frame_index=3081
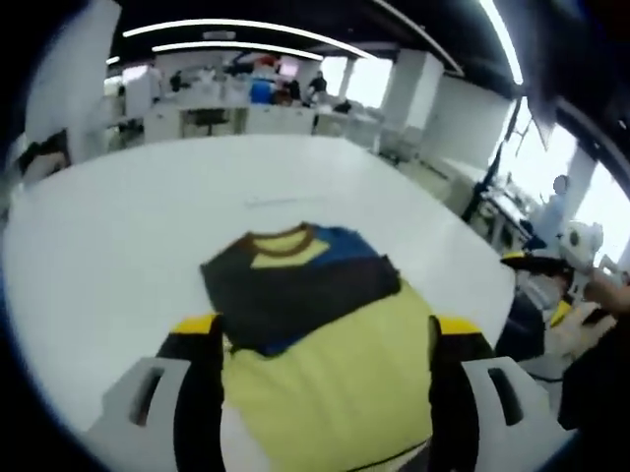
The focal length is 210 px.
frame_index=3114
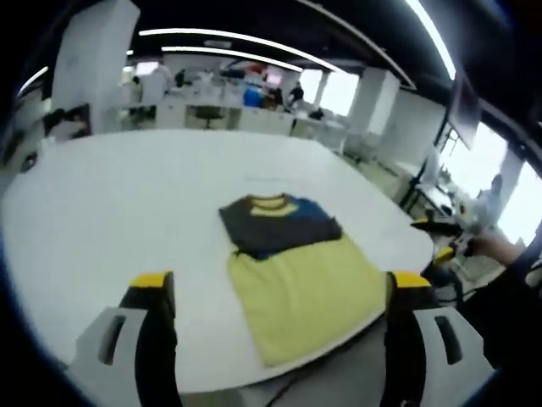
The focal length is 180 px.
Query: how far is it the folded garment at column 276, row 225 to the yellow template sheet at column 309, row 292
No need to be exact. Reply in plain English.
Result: About 0.2 metres apart.
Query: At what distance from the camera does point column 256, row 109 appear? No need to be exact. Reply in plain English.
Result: About 2.2 metres.
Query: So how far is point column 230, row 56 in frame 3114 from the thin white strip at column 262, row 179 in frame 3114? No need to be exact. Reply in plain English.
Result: Around 6.7 metres, point to point.
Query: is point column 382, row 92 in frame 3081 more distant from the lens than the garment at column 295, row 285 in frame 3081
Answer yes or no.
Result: Yes.
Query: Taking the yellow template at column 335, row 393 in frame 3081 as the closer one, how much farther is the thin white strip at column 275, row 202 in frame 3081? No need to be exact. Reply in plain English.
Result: 0.3 metres behind.
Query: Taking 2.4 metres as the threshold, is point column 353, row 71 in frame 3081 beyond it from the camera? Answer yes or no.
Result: Yes.
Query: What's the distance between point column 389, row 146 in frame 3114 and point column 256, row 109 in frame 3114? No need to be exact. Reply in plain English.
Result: Around 4.1 metres, point to point.
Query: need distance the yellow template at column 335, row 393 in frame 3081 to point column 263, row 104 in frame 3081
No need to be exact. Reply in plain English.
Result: ~2.4 metres
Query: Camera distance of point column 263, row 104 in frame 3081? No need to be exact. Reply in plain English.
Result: Close to 1.9 metres.
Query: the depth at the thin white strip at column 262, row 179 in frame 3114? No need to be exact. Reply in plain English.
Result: Roughly 0.7 metres.
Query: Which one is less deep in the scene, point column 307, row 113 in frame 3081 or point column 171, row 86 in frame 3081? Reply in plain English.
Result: Should be point column 307, row 113 in frame 3081.
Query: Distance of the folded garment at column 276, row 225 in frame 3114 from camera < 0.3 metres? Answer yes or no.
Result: No.
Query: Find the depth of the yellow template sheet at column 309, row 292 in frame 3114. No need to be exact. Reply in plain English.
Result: The depth is 0.3 metres.
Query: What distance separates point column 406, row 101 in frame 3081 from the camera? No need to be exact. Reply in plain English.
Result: Roughly 3.4 metres from the viewpoint.
